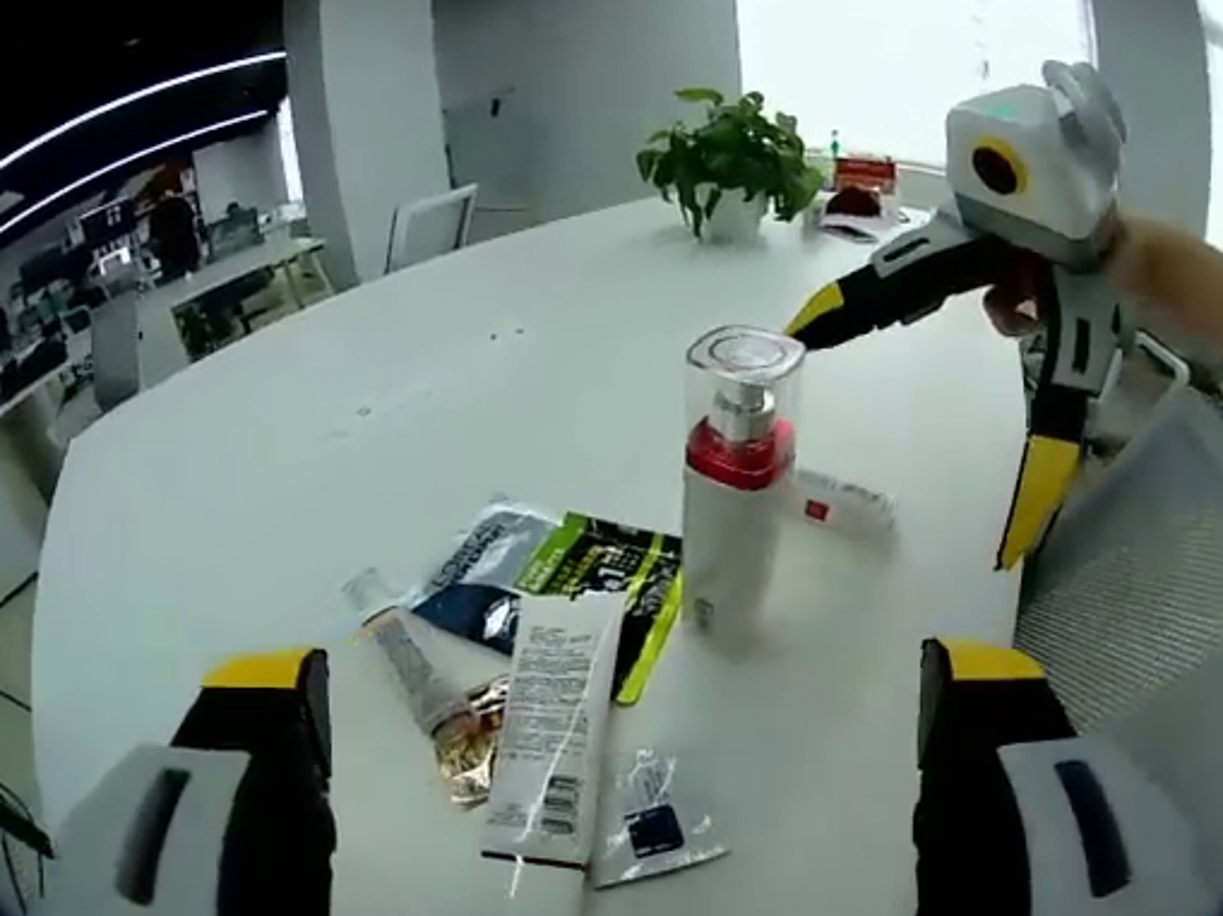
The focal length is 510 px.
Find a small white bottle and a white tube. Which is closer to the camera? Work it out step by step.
Small white bottle: at (738, 453), depth ≈ 18.4 cm
White tube: at (541, 813), depth ≈ 15.4 cm
Compare the depths: 15.4 < 18.4
Closer: white tube
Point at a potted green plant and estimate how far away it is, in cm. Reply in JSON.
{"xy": [750, 155], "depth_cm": 86.8}
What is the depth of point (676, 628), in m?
0.265
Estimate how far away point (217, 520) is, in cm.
35.5
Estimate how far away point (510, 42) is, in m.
2.606
